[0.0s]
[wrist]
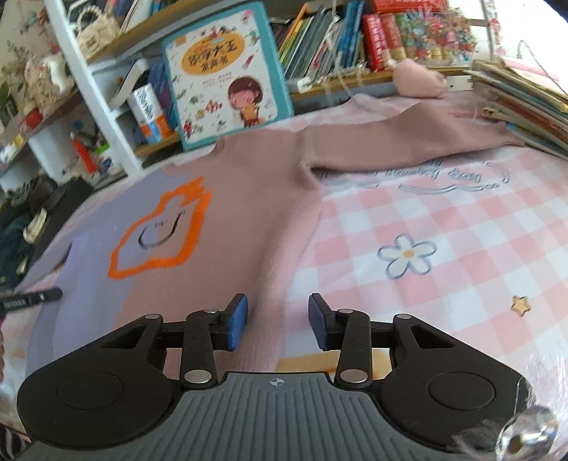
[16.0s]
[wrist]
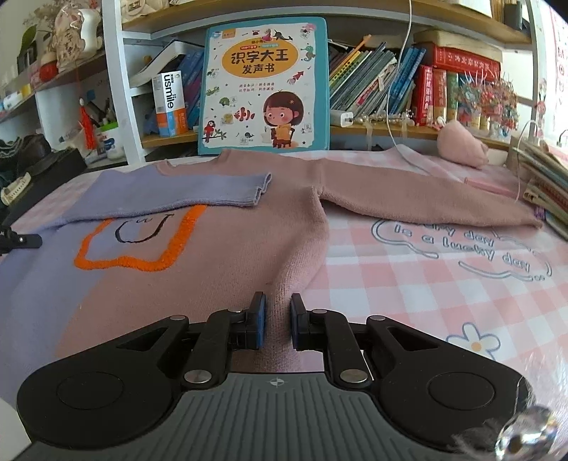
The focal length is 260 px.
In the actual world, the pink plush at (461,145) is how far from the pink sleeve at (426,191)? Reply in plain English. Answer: The Euclidean distance from the pink plush at (461,145) to the pink sleeve at (426,191) measures 211 millimetres.
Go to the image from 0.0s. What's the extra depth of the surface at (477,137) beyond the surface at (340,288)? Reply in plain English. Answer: Seen from the camera, the surface at (477,137) lies further off than the surface at (340,288) by about 62 millimetres.
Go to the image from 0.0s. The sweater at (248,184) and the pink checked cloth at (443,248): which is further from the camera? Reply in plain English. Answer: Between the sweater at (248,184) and the pink checked cloth at (443,248), the object deeper in the scene is the sweater.
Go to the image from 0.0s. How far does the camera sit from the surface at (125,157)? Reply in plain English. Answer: The depth at the surface at (125,157) is 566 millimetres.
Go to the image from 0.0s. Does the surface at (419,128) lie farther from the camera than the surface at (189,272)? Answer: Yes
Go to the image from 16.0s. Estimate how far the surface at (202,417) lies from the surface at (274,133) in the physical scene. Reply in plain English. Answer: The 3D distance between the surface at (274,133) and the surface at (202,417) comes to 462 millimetres.
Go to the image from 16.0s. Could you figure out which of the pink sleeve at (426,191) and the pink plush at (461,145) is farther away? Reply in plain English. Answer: Of the pair the pink sleeve at (426,191) and the pink plush at (461,145), the one farther out is the pink plush.
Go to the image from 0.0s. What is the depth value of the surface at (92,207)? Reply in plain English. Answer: The surface at (92,207) has a depth from the camera of 540 millimetres.
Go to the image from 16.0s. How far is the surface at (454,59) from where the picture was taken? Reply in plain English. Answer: Along the camera's viewing axis, the surface at (454,59) is 392 millimetres out.
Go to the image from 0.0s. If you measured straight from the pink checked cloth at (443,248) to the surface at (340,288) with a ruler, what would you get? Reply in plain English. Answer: In the real scene, the pink checked cloth at (443,248) and the surface at (340,288) are separated by 85 millimetres, point to point.
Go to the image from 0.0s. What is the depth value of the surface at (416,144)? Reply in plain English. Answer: The depth at the surface at (416,144) is 266 millimetres.
